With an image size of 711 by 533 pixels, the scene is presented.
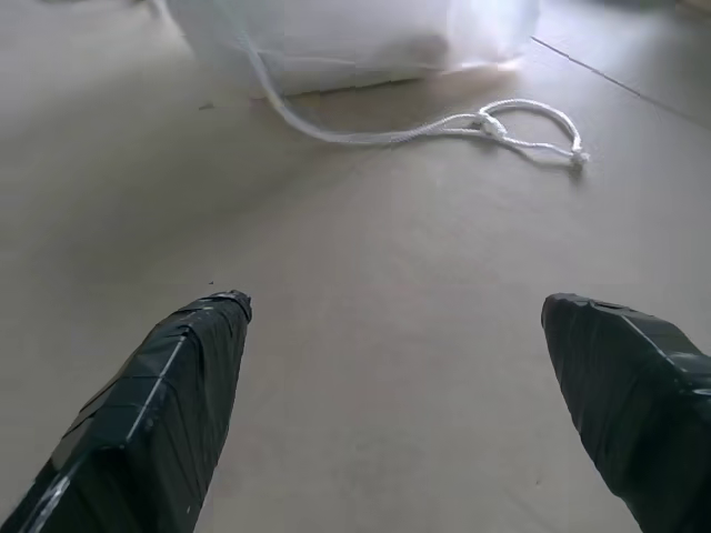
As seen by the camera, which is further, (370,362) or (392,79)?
(392,79)

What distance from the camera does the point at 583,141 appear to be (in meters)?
0.225

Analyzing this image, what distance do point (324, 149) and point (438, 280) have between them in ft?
0.308

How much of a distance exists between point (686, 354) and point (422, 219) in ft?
0.444

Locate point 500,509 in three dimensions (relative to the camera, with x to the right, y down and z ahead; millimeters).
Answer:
(40, 66, 119)

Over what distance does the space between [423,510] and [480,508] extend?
0.015m

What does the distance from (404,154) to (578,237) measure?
0.291ft

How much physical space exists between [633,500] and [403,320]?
4.00 inches

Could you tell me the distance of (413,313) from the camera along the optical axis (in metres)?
0.166

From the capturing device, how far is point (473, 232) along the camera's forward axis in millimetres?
187

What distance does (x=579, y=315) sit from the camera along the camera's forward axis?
8.5 cm

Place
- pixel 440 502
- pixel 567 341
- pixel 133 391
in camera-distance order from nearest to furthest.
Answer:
1. pixel 133 391
2. pixel 567 341
3. pixel 440 502

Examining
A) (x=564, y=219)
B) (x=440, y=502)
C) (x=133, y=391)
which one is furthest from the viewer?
(x=564, y=219)

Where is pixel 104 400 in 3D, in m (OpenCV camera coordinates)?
(-0.033, 0.018, 0.059)

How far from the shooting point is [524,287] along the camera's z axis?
6.73 inches

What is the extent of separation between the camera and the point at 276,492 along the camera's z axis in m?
0.125

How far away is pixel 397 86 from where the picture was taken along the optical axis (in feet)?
0.839

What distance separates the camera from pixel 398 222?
19.4 cm

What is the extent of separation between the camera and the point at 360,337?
6.33 inches

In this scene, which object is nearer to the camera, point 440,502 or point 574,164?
point 440,502

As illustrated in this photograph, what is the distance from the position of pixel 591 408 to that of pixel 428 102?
0.203 m

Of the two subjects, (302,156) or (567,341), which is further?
(302,156)

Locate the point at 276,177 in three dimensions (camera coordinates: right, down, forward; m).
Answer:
(-0.036, -0.043, 0.211)
